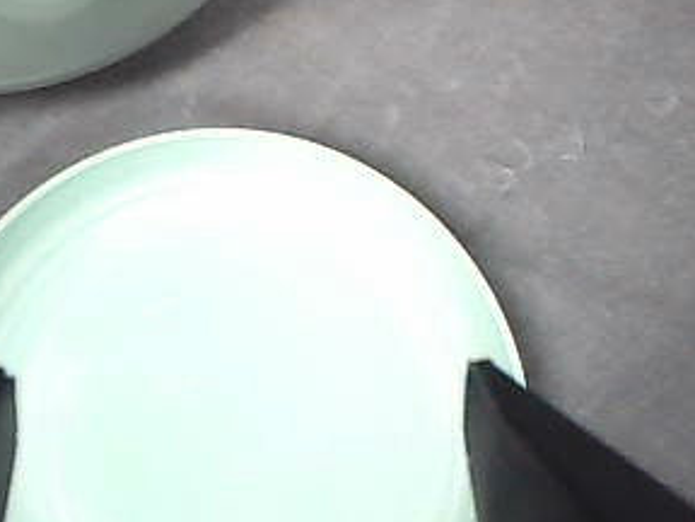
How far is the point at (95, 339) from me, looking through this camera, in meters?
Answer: Roughly 0.381 meters
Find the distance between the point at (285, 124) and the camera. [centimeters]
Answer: Roughly 41.8 centimeters
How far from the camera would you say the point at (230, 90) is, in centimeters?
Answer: Roughly 41.9 centimeters
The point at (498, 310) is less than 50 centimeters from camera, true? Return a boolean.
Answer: True
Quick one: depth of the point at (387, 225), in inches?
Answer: Roughly 15.4 inches
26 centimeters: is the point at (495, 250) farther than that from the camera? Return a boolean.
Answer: True
